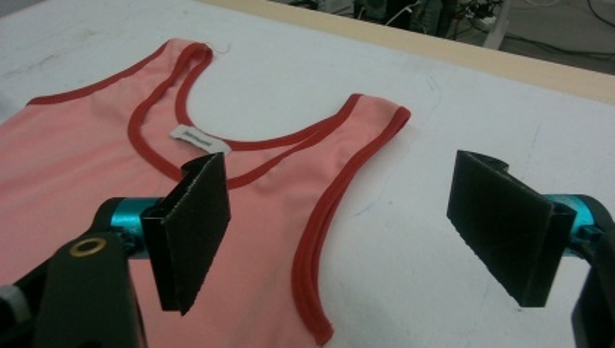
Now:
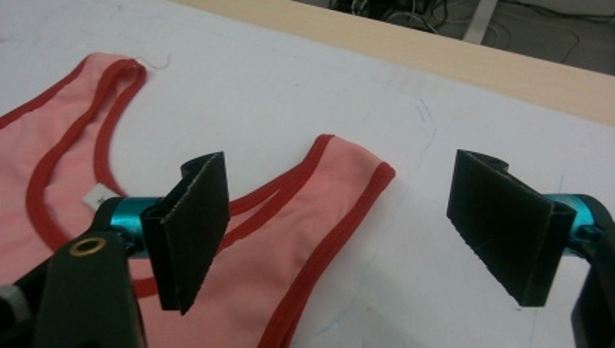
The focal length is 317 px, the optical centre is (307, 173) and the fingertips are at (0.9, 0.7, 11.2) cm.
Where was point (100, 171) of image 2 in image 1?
[181, 117]
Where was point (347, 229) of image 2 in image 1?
[374, 148]
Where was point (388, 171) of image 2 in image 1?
[405, 112]
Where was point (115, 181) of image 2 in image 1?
[193, 124]
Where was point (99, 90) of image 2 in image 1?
[178, 64]
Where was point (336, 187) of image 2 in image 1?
[364, 125]
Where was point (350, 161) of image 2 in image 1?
[375, 109]
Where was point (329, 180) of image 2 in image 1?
[359, 121]
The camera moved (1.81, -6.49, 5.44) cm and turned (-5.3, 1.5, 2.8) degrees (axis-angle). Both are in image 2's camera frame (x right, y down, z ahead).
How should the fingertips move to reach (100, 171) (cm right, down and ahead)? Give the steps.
Same point in image 1: (181, 117)
Lens distortion: small
Corrected for the turn = (181, 117) rotated by (5.3, -1.5, -2.8) degrees = (165, 92)
Disparity in y = 92 − 171 = -79 px
Pixels from centre = 92 − 173 = -81 px
Depth = (focal length × move down − pixels from centre × move ahead) / disparity = (317 × (-6.49) − (-81) × 5.44) / (-79) = (-2057.33 − (-440.64)) / (-79) = -1616.69 / (-79) = 20.5 cm
Right of the camera = (x − centre x) × depth / focal length = (100 − 307) × 20.5 / 317 = -13.4 cm
Down from the camera = (y − centre y) × depth / focal length = (171 − 173) × 20.5 / 317 = -0.1 cm
Offset = (right, down, depth) − fingertips = (-13.4, -0.1, 20.5) − (0.9, 0.7, 11.2) = (-14.3, -0.8, 9.3) cm
Would closing now pinch that exact spot? no
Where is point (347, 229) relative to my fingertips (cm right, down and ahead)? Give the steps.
Same point in image 1: (374, 148)
Lens distortion: small
Corrected for the turn = (374, 148) rotated by (5.3, -1.5, -2.8) degrees = (364, 115)
Disparity in y = 115 − 229 = -114 px
Pixels from centre = 115 − 173 = -58 px
Depth = (focal length × move down − pixels from centre × move ahead) / disparity = (317 × (-6.49) − (-58) × 5.44) / (-114) = (-2057.33 − (-315.52)) / (-114) = -1741.81 / (-114) = 15.3 cm
Right of the camera = (x − centre x) × depth / focal length = (347 − 307) × 15.3 / 317 = 1.9 cm
Down from the camera = (y − centre y) × depth / focal length = (229 − 173) × 15.3 / 317 = 2.7 cm
Offset = (right, down, depth) − fingertips = (1.9, 2.7, 15.3) − (0.9, 0.7, 11.2) = (1.0, 2.0, 4.1) cm
Would closing now pinch that exact spot? no
